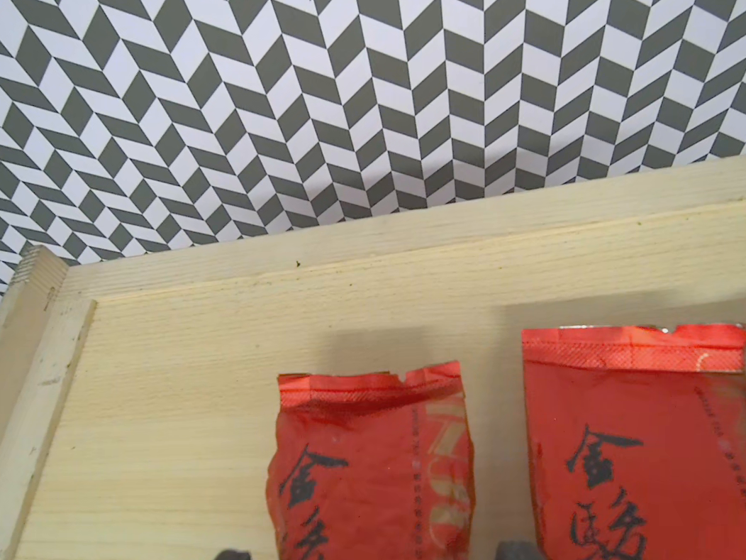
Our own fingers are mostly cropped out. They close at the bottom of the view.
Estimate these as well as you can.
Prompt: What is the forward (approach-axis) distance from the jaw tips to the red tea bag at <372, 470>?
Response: 1.3 cm.

